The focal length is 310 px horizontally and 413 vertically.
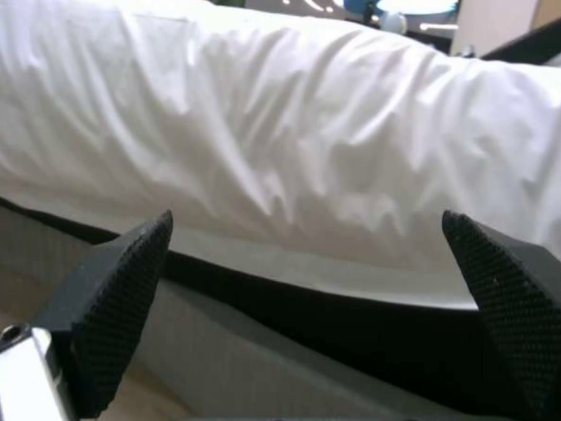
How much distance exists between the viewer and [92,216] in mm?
520

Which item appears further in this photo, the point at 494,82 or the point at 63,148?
the point at 63,148

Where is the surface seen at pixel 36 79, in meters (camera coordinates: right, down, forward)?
(-0.388, -0.156, 0.492)

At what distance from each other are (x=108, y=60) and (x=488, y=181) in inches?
20.02

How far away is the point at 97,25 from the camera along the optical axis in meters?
0.467

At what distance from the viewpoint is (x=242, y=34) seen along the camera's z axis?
405 mm

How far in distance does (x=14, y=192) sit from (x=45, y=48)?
0.208 meters

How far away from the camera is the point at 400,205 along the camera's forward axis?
1.051ft

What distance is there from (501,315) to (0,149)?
72.2cm

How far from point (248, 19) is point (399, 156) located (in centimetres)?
23.8

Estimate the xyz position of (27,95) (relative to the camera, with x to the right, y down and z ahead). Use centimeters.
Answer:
(-40.9, -14.0, 50.1)

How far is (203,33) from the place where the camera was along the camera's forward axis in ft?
1.380

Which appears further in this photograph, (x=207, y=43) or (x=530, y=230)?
(x=207, y=43)

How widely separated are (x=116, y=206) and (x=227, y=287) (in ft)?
0.691

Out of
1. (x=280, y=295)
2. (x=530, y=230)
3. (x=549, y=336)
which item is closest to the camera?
(x=549, y=336)

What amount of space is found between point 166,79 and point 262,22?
14.6cm

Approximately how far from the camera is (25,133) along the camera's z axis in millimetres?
516

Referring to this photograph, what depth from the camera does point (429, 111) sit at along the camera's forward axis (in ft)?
1.070

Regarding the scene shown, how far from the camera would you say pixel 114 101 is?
458mm

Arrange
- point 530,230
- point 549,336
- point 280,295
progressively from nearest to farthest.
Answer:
point 549,336, point 530,230, point 280,295

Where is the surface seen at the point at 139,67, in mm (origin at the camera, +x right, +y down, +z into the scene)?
(-201, -154, 444)

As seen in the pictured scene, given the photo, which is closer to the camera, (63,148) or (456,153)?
(456,153)

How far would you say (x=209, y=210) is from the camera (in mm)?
427
